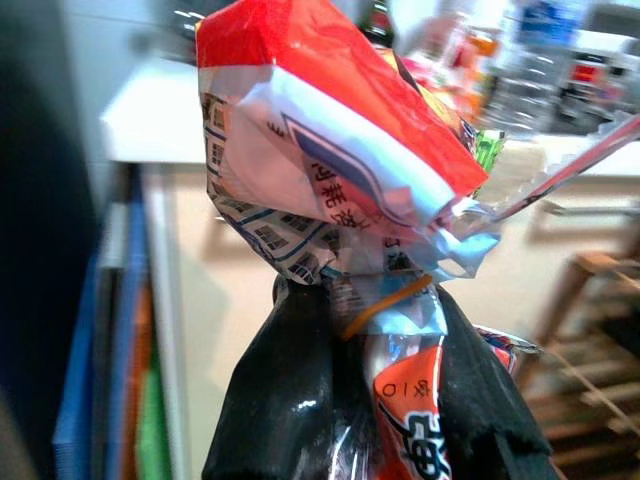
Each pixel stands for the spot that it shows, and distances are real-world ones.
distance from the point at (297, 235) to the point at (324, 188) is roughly 0.014 meters
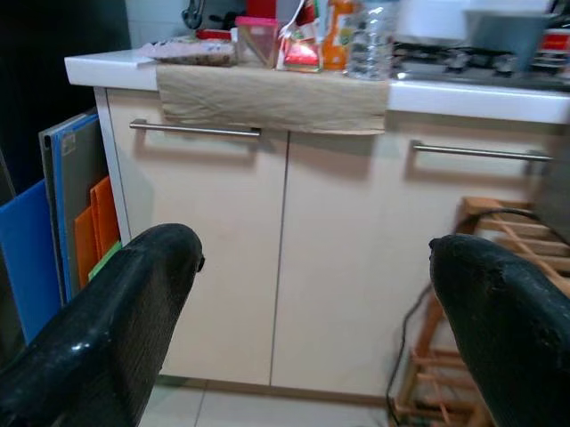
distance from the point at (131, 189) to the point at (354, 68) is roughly 0.426 meters
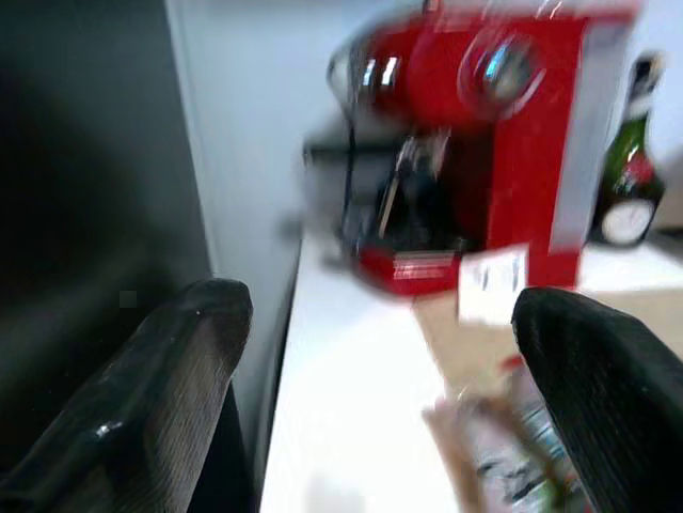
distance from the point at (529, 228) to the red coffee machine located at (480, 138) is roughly 0.104 meters
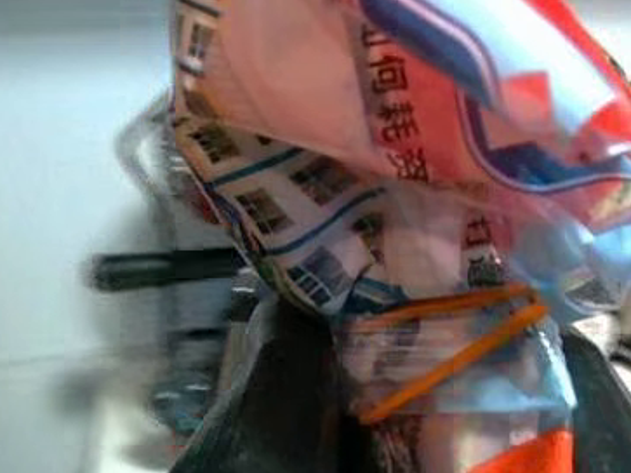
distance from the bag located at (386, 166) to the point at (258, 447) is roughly 0.027 meters
